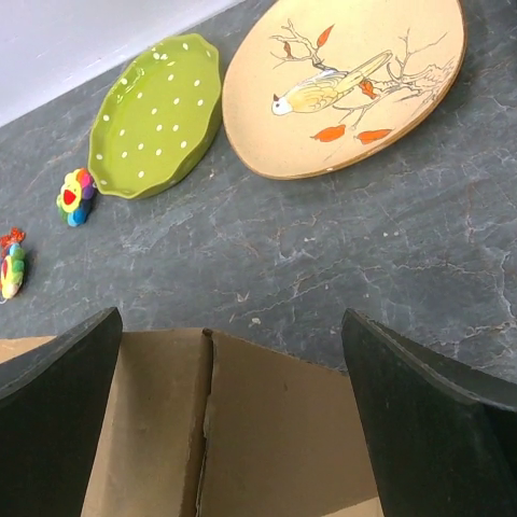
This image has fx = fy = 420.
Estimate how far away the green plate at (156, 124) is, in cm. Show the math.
True span ~ 19.2 cm
Opposite edges: (101, 192), (215, 48)
Span in pixels = sqrt((215 - 101)**2 + (192 - 48)**2) = 184 px
Depth = focal length * true span / span in pixels = 420 * 19.2 / 184 = 43.8 cm
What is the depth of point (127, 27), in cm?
53.0
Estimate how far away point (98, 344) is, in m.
0.124
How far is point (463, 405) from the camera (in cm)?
7.1
